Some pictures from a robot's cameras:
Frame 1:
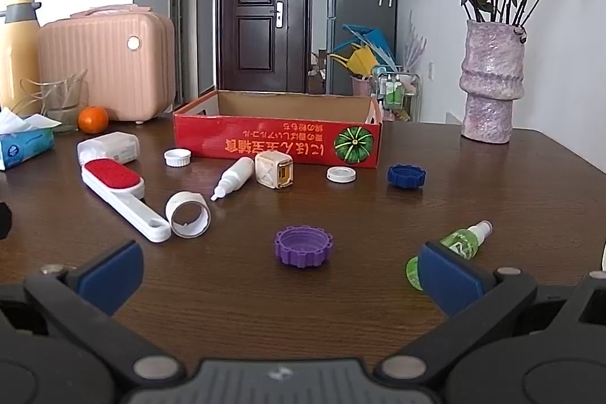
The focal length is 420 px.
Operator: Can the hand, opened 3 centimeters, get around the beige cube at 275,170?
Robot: nope
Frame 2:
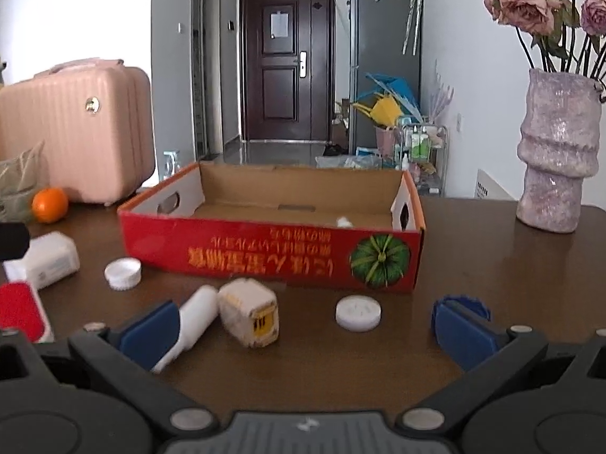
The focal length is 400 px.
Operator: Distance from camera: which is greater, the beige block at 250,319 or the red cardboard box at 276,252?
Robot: the red cardboard box
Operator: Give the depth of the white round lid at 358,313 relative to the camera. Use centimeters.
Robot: 34.1 centimeters
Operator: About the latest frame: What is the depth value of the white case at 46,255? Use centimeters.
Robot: 36.9 centimeters
